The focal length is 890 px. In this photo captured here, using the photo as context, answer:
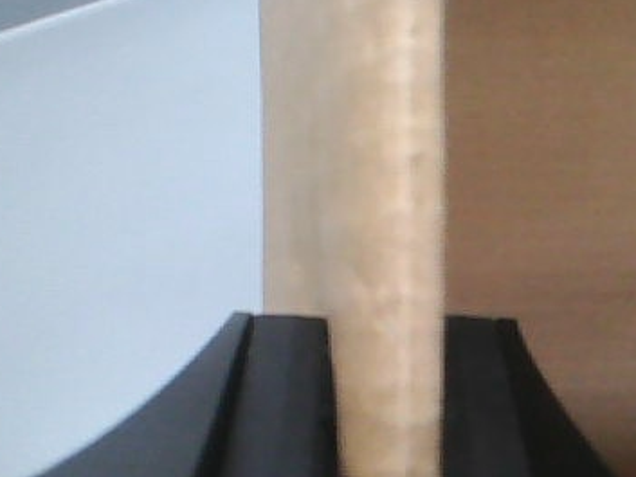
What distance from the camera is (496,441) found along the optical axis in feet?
0.282

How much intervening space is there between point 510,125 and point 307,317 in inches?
9.85

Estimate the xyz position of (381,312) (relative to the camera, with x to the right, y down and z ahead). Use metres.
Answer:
(0.007, 0.008, 0.093)

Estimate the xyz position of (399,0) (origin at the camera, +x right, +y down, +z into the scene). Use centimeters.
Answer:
(0.8, -2.4, 9.0)

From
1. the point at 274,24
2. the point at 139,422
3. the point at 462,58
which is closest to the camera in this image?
the point at 139,422

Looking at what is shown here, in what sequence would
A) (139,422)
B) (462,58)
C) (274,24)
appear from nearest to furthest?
(139,422), (274,24), (462,58)

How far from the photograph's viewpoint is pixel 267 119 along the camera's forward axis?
0.174m

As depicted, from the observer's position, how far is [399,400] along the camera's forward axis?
0.089m

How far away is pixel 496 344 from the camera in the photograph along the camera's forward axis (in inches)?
3.95

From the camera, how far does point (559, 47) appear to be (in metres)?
0.339

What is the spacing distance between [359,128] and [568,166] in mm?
267

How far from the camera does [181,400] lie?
0.295ft

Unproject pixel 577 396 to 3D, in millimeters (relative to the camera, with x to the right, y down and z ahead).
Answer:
(99, 60, 341)

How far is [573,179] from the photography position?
34.2 centimetres

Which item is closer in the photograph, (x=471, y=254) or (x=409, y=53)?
(x=409, y=53)

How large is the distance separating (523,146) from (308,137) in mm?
240

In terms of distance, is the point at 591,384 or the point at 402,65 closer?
the point at 402,65

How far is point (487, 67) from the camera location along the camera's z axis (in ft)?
1.103

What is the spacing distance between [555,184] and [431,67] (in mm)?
264

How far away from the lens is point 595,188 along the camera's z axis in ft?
1.125

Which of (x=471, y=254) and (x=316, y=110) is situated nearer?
(x=316, y=110)
